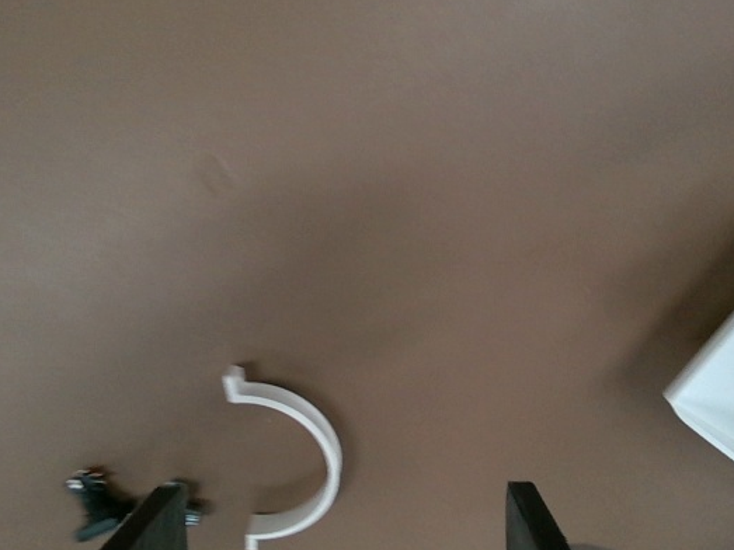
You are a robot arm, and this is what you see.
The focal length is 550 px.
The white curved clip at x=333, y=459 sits 49 cm from the camera.
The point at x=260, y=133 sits 43 cm from the camera.
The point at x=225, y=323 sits 48 cm from the camera.
